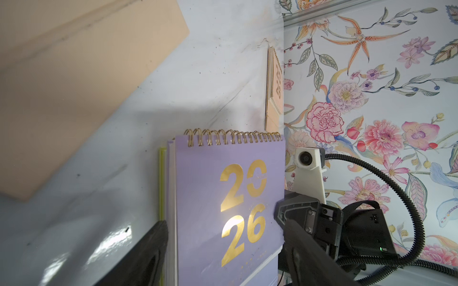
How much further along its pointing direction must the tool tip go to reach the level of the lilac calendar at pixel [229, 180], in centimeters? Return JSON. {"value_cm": 4.7}
